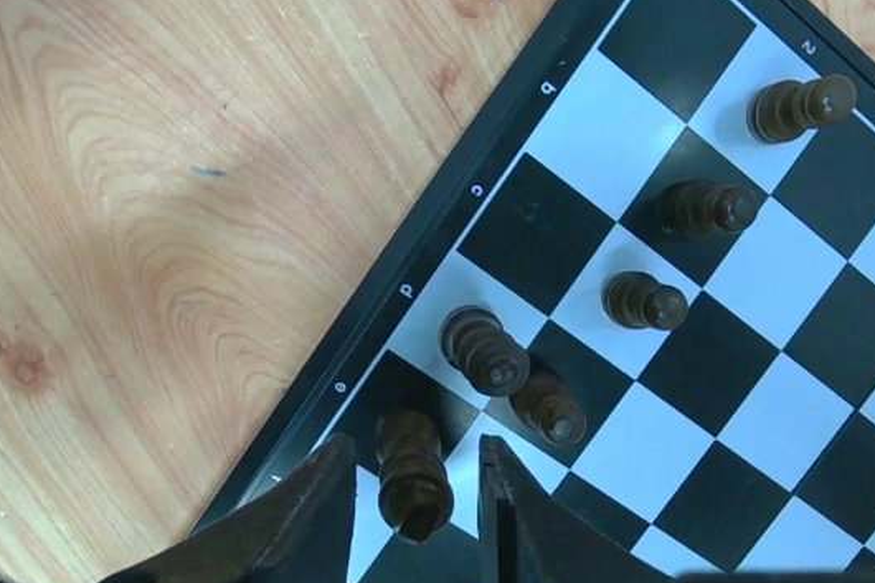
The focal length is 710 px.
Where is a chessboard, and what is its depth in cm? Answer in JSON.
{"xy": [832, 428], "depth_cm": 21.2}
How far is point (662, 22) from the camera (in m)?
0.183
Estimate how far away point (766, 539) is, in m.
0.217
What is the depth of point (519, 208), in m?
0.188
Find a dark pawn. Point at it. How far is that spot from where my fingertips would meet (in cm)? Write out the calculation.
Where the fingertips would meet: at (415, 451), depth ~ 14.9 cm
Dark pawn: at (793, 106), depth ~ 17.2 cm
Forward = object depth - fingertip depth = 17.2 - 14.9 = 2.3 cm
Right of the fingertips ~ 9.1 cm
Down from the fingertips ~ -8.1 cm
Total distance = sqrt(forward**2 + right**2 + down**2) = sqrt(2.3**2 + 9.1**2 + (-8.1)**2) = 12.4 cm
